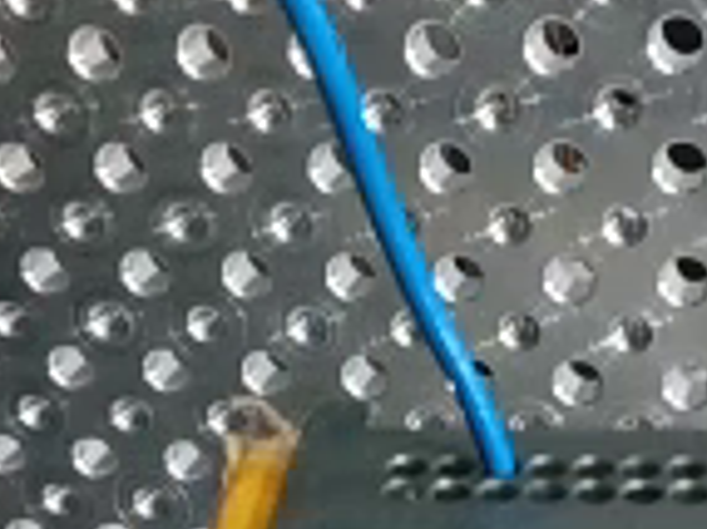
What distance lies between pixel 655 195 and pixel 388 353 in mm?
59

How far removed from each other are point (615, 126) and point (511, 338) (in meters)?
0.045

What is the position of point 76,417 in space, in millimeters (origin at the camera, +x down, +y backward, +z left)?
(31, -303, 55)

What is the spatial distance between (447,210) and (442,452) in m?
0.136

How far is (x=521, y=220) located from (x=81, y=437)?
104 mm

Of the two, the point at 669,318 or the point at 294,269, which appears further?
the point at 294,269

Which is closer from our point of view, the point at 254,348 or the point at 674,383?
the point at 674,383

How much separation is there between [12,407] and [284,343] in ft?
0.206

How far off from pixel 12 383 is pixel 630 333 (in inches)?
4.92

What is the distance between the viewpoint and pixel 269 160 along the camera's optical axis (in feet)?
0.871

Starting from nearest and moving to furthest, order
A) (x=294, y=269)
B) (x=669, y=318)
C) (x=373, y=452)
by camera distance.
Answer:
(x=373, y=452)
(x=669, y=318)
(x=294, y=269)

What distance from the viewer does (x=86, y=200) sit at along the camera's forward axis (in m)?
0.282

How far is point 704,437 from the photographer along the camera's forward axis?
0.123 meters

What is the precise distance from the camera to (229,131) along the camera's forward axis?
266 mm

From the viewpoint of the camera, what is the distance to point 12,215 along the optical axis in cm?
28.7

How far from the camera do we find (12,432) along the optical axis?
1.015ft

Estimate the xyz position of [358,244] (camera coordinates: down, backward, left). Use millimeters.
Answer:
(-3, -266, -1)

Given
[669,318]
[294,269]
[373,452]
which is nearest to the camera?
[373,452]

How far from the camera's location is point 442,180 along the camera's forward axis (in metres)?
0.258

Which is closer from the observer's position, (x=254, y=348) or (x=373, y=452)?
(x=373, y=452)

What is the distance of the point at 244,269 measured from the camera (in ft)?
0.918

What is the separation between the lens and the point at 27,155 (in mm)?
285

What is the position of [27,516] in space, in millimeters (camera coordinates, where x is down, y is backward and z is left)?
(53, -317, 68)
